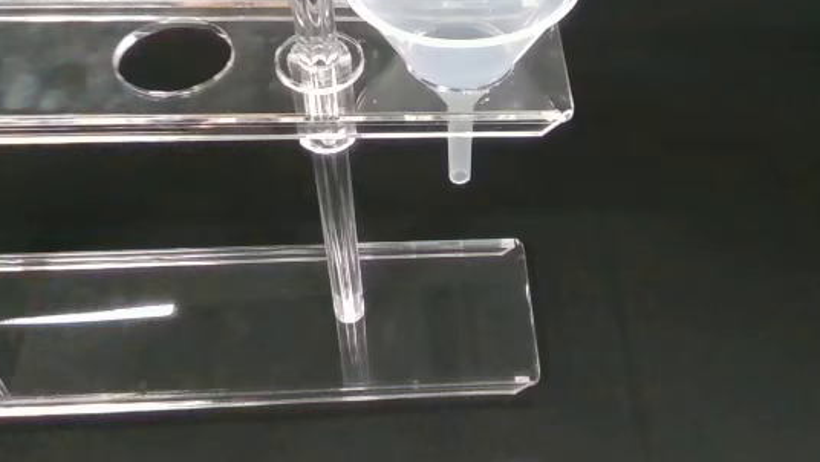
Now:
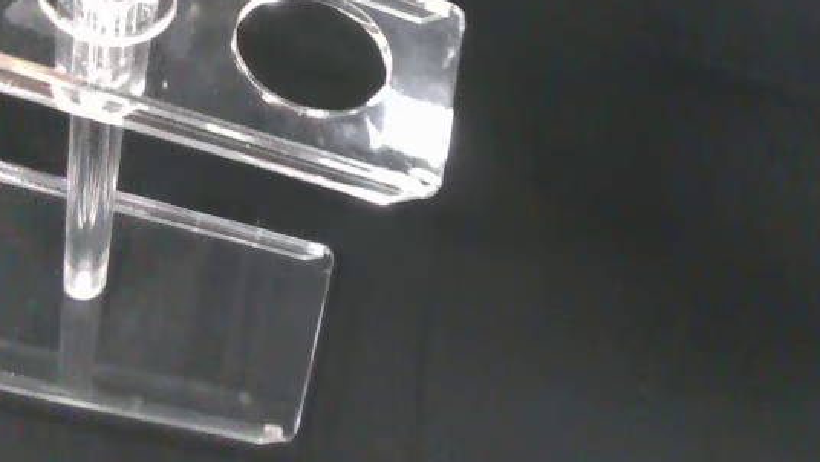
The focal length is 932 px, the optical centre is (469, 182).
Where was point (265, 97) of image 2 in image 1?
[437, 89]
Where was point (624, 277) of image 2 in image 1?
[776, 204]
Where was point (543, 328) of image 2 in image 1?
[717, 260]
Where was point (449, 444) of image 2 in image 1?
[664, 365]
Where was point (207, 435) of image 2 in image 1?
[470, 398]
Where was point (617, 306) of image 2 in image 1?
[777, 228]
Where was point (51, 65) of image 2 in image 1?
[294, 112]
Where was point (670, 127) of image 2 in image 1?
[780, 75]
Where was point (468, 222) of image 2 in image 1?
[626, 196]
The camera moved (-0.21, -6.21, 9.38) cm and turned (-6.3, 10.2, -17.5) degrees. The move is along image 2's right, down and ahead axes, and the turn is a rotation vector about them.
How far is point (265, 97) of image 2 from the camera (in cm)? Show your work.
Match in image 1: (437, 89)
Lens distortion: small
With the camera's turn undone = (437, 89) rotated by (6.3, -10.2, 17.5) degrees = (315, -49)
Parallax in y = -49 - 97 = -146 px
Pixels from centre = -49 - 182 = -231 px
Depth = (focal length * move down - pixels from centre * move ahead) / parallax = (932 * (-6.21) - (-231) * 9.38) / (-146) = (-5787.72 - (-2166.78)) / (-146) = -3620.94 / (-146) = 24.8 cm
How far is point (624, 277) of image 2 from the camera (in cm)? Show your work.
Match in image 1: (776, 204)
Lens distortion: small
With the camera's turn undone = (776, 204) rotated by (6.3, -10.2, 17.5) degrees = (598, 167)
Parallax in y = 167 - 277 = -110 px
Pixels from centre = 167 - 182 = -15 px
Depth = (focal length * move down - pixels from centre * move ahead) / parallax = (932 * (-6.21) - (-15) * 9.38) / (-110) = (-5787.72 - (-140.7)) / (-110) = -5647.02 / (-110) = 51.3 cm
